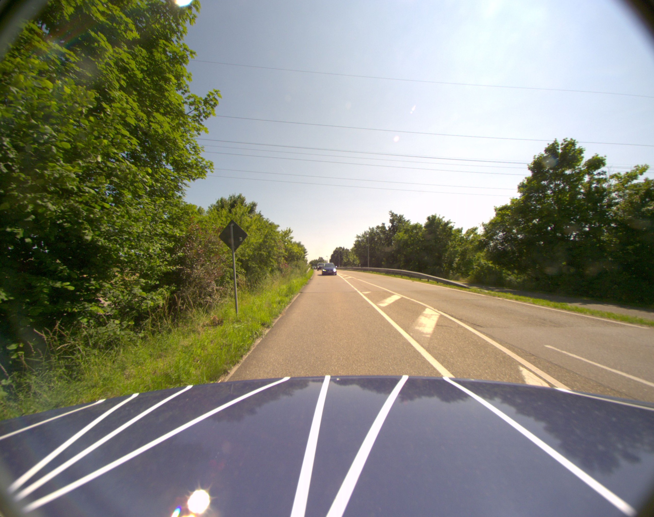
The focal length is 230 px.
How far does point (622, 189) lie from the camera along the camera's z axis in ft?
38.7

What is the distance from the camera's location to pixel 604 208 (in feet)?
39.1

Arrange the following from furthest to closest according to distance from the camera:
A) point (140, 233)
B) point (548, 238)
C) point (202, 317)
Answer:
point (548, 238)
point (202, 317)
point (140, 233)

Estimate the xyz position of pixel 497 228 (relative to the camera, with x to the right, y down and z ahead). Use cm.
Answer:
(1389, -264, 1883)

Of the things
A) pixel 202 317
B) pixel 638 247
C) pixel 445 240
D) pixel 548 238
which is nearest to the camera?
pixel 202 317

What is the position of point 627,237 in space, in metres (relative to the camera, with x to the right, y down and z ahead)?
(13.83, -1.10, 10.62)

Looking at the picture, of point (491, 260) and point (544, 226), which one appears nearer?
point (544, 226)

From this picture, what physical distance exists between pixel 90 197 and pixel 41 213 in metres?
0.44

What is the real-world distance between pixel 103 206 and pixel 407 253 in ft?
105

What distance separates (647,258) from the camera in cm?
1017

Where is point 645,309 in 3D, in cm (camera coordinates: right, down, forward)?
(1274, 193, 923)

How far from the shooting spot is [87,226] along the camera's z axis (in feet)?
9.78

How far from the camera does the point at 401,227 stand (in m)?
36.8

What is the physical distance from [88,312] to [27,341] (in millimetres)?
680

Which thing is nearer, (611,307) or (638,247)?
(611,307)

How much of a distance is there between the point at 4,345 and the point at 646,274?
790 inches

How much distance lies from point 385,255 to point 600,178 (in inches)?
1218

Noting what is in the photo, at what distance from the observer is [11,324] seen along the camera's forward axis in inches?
112

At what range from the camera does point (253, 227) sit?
13198 mm

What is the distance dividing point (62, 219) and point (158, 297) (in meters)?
3.26

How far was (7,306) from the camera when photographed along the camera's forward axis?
2725 millimetres

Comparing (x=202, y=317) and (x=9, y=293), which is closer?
(x=9, y=293)

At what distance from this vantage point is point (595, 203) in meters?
12.3
